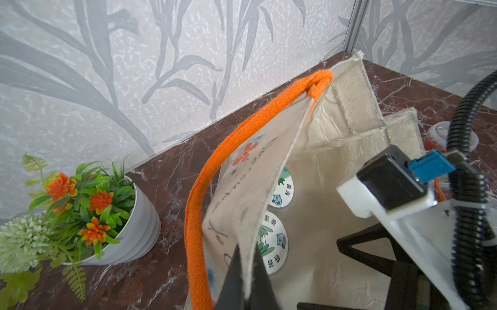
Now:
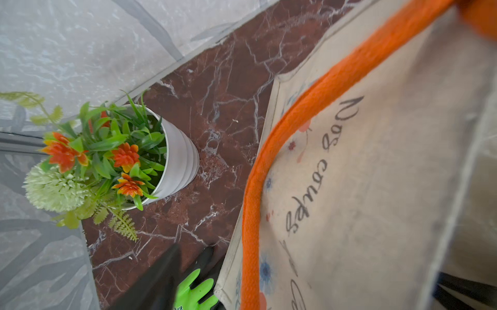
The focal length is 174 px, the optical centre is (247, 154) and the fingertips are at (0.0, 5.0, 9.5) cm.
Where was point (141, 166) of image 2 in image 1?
[112, 210]
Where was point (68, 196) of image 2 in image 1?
[27, 248]
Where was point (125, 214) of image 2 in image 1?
[80, 266]
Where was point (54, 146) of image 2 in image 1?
[57, 180]
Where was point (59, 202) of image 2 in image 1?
[15, 254]
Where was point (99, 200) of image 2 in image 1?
[61, 247]
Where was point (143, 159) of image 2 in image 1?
[113, 207]
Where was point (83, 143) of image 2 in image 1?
[77, 182]
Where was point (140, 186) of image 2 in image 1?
[105, 231]
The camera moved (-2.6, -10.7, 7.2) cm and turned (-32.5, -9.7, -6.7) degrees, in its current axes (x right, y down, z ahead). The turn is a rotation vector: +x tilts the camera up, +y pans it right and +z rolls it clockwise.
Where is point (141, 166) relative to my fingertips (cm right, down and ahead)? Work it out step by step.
Match in image 1: (112, 210)
Lens distortion: small
With the camera's turn undone = (112, 210) rotated by (32.5, 9.7, 6.7) degrees = (154, 95)
Shift in y = 95 - 166 = -71 px
Pixels from centre = 95 - 154 = -59 px
Depth = (focal length * move down - pixels from centre * move ahead) / shift = (174 * (-10.7) - (-59) * 7.2) / (-71) = (-1861.8 - (-424.8)) / (-71) = -1437 / (-71) = 20.2 cm
Right of the camera = (x - centre x) * depth / focal length = (141 - 247) * 20.2 / 174 = -12.3 cm
Down from the camera = (y - centre y) * depth / focal length = (166 - 154) * 20.2 / 174 = 1.4 cm
From the fingertips = (right, down, depth) - fingertips = (-12.3, 1.4, 20.2) - (0.0, 5.0, 9.5) = (-12.3, -3.6, 10.7) cm
Between the fingers? no
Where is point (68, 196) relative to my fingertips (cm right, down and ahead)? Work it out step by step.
Match in image 1: (27, 248)
Lens distortion: small
With the camera's turn undone = (27, 248) rotated by (32.5, 9.7, 6.7) degrees = (100, 117)
Shift in y = 117 - 196 = -79 px
Pixels from centre = 117 - 154 = -37 px
Depth = (focal length * move down - pixels from centre * move ahead) / shift = (174 * (-10.7) - (-37) * 7.2) / (-79) = (-1861.8 - (-266.4)) / (-79) = -1595.4 / (-79) = 20.2 cm
Right of the camera: about -20.9 cm
Down from the camera: about 4.6 cm
From the fingertips = (right, down, depth) - fingertips = (-20.9, 4.6, 20.2) - (0.0, 5.0, 9.5) = (-20.9, -0.4, 10.7) cm
Between the fingers? no
